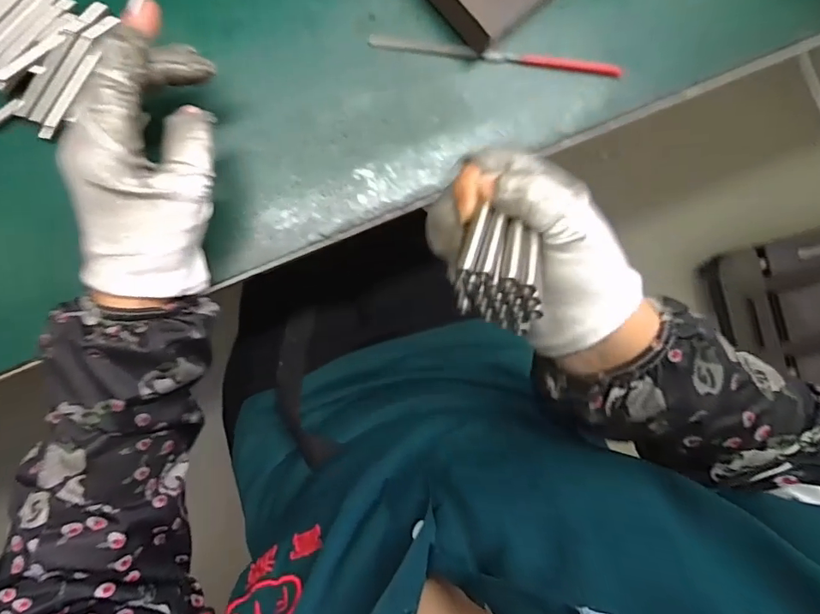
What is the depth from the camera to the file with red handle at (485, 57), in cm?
29.9
